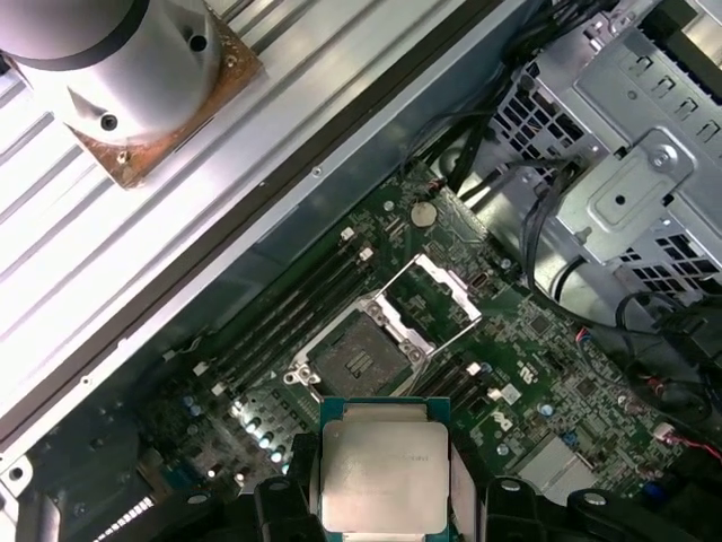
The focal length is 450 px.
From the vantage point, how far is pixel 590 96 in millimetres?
271

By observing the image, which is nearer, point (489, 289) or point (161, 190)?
point (489, 289)

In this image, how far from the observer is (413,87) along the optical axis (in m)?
0.202

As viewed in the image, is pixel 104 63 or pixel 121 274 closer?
pixel 104 63

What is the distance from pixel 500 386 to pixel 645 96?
21.6 cm

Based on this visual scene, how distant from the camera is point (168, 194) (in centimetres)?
37.8

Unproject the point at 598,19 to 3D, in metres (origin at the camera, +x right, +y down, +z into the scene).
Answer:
(0.138, -0.147, 0.255)

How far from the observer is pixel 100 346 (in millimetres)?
195

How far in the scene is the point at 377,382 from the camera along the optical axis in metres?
0.337

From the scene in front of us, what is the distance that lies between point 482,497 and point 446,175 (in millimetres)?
295

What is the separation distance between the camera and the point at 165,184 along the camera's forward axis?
14.90 inches

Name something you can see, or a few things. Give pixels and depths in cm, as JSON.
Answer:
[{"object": "cpu cover", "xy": [437, 296], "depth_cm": 34.4}]

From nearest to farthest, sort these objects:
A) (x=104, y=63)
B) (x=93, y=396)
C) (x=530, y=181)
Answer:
(x=93, y=396)
(x=104, y=63)
(x=530, y=181)

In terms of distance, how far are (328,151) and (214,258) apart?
6.9cm

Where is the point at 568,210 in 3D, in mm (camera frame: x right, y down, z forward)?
(125, -39, 266)

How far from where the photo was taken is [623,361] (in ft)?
1.150

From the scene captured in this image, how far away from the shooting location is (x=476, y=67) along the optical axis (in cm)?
29.0

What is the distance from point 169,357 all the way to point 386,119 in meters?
0.214
